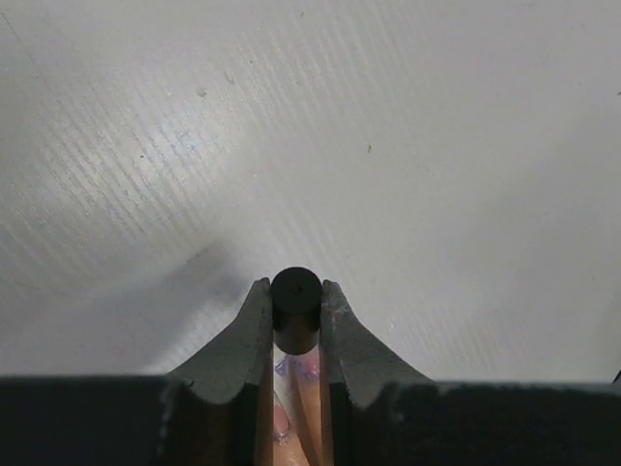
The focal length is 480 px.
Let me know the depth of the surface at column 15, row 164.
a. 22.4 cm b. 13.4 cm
b
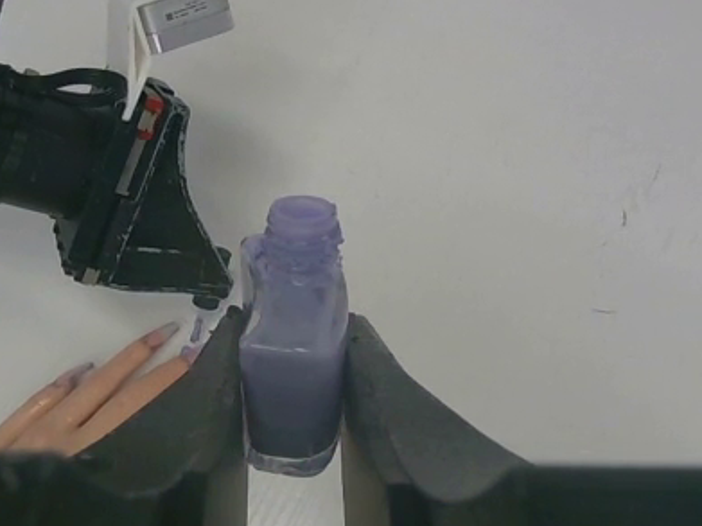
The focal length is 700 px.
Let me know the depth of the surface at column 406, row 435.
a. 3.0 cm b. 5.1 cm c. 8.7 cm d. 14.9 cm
c
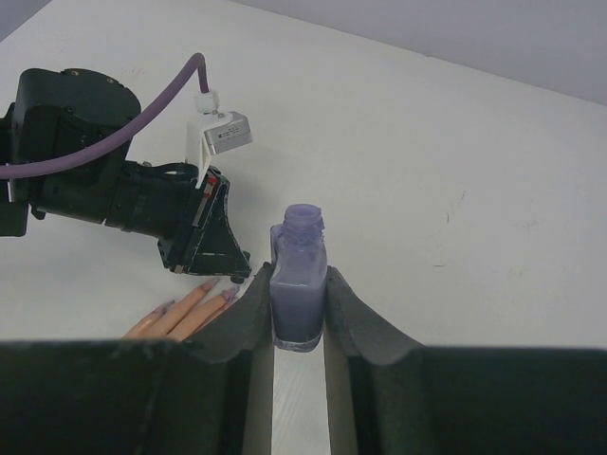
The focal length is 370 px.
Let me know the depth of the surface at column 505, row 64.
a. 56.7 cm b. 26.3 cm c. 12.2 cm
a
